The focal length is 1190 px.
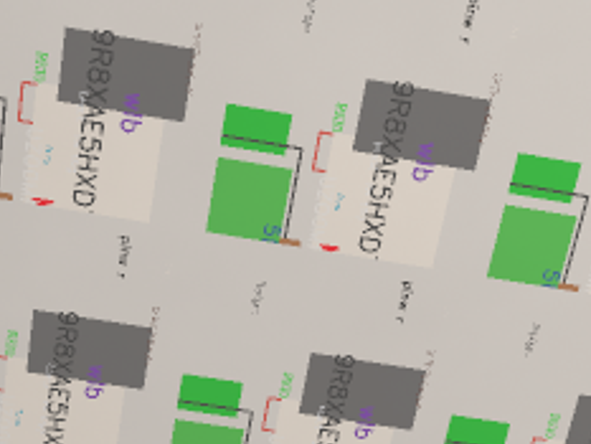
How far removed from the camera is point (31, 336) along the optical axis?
0.992 ft

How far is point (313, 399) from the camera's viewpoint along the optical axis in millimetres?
310

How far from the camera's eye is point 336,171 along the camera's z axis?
0.292 m

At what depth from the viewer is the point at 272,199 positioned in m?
0.294

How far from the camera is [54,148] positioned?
288 millimetres

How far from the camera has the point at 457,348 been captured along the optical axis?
1.009 ft

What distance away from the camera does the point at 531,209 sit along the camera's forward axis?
11.70 inches
